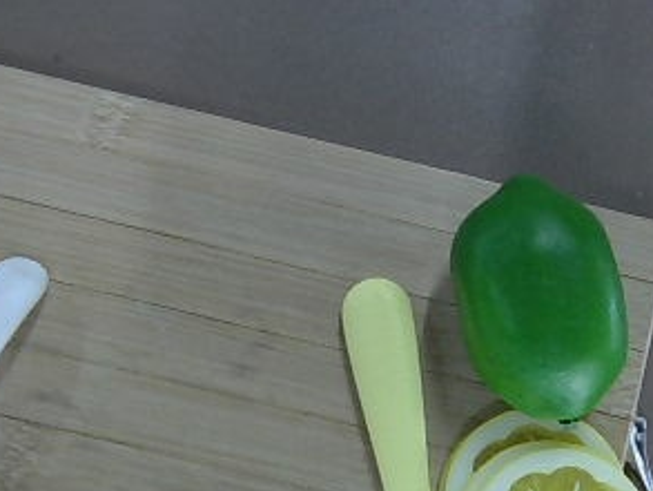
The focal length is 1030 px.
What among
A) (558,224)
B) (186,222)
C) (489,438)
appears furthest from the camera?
(186,222)

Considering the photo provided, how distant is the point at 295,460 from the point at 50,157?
12.6 cm

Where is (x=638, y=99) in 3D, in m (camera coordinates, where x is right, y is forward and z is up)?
(0.107, 0.351, 0.050)

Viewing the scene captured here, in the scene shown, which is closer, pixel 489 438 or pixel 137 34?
pixel 489 438

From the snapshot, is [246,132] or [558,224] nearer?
[558,224]

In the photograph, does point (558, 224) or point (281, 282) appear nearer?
point (558, 224)

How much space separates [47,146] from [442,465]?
16.3cm

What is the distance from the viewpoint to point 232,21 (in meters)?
0.36

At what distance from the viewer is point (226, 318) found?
33.2 cm

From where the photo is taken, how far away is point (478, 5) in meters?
0.36

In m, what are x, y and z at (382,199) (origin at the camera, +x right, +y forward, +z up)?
(0.018, 0.335, 0.015)

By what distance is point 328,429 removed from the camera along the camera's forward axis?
0.33m

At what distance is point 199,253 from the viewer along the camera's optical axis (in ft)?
1.10

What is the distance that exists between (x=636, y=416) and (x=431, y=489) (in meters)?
0.07

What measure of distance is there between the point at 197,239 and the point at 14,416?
0.08 meters

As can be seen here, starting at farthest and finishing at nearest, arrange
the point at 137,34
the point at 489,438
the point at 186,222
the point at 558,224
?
the point at 137,34 > the point at 186,222 > the point at 489,438 > the point at 558,224

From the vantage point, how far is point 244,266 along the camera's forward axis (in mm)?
334

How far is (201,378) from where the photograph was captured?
0.33 metres

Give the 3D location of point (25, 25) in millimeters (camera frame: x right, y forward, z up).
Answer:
(-102, 364, 74)

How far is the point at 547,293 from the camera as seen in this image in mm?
283

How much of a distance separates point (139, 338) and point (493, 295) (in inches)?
4.61

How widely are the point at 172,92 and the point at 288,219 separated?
0.207 feet

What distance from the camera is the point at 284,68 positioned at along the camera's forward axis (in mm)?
359
